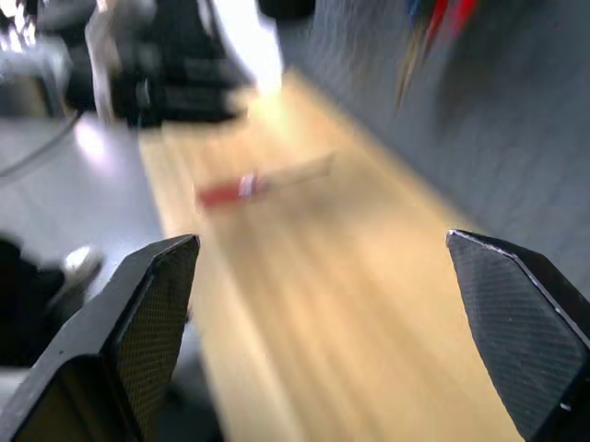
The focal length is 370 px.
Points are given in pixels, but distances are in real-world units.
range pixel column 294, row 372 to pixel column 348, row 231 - 154 mm.
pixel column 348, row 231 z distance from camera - 388 mm.
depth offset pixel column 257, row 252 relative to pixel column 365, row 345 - 86 mm.
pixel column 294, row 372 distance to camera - 307 mm.
